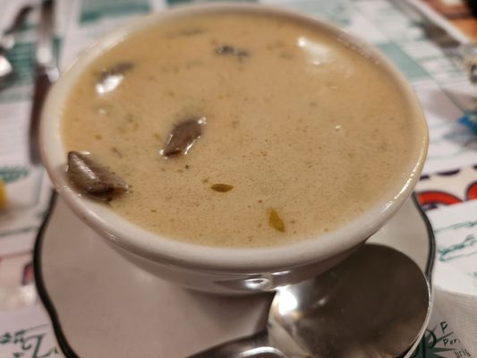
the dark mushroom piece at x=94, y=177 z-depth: 18.7 centimeters.
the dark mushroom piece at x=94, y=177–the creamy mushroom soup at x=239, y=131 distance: 4.7 centimeters.
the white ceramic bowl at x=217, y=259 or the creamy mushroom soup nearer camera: The white ceramic bowl.
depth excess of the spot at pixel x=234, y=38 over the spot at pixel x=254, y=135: 4.2 centimeters.
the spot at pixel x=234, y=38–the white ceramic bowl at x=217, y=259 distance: 10.5 centimeters.
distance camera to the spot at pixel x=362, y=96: 22.3 centimeters.
